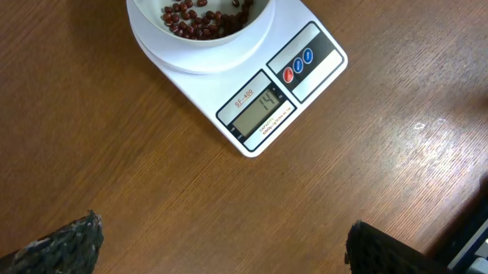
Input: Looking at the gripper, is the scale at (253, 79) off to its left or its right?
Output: In this image, the scale at (253, 79) sits on the gripper's right.
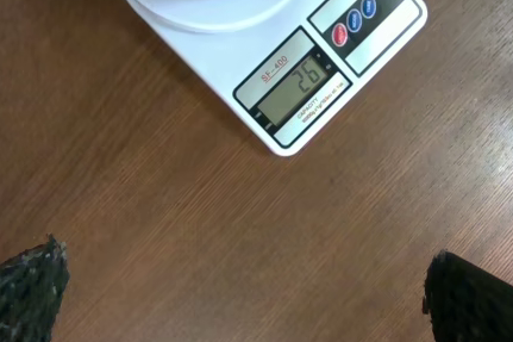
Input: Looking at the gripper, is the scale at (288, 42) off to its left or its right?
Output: In this image, the scale at (288, 42) sits on the gripper's right.
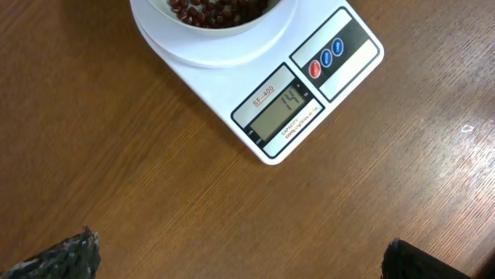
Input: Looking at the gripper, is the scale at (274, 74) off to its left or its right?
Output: In this image, the scale at (274, 74) sits on the gripper's right.
